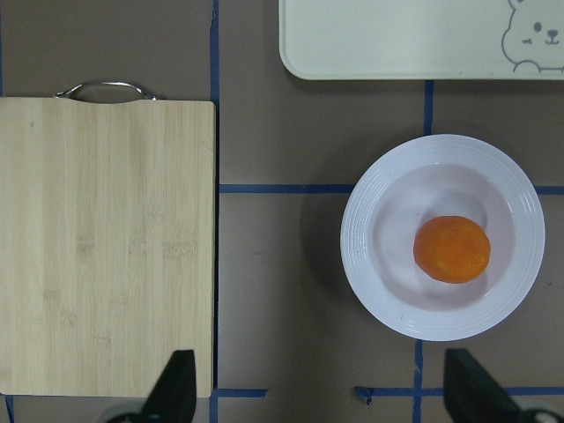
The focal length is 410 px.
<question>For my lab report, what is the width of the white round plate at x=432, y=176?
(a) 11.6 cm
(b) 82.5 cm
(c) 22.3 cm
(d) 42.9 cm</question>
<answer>c</answer>
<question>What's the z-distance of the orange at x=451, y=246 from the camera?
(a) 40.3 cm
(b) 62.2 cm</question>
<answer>a</answer>
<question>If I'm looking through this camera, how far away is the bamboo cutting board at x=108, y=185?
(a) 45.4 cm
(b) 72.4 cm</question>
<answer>a</answer>
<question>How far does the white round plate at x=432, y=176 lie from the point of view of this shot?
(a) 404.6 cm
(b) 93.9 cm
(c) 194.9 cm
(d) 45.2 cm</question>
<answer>d</answer>
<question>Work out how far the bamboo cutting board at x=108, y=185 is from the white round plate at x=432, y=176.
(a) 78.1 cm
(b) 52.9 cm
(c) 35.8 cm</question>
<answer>c</answer>
